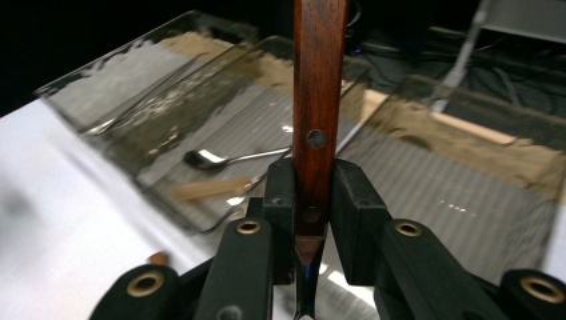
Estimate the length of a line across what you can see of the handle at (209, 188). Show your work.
Actual size: about 9.0 cm
Edge pixels: (172, 193), (252, 183)
Size in the image = sqrt((252 - 172)^2 + (193 - 183)^2) = 81 px
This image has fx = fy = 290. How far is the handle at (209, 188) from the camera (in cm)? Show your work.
Distance = focal length * actual size / size in the image = 290 * 9.0 / 81 = 32.2 cm
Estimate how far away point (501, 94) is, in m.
1.360
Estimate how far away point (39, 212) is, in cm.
33.4
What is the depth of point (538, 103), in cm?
128.8
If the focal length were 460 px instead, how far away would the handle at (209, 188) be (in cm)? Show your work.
Distance = focal length * actual size / size in the image = 460 * 9.0 / 81 = 51.1 cm
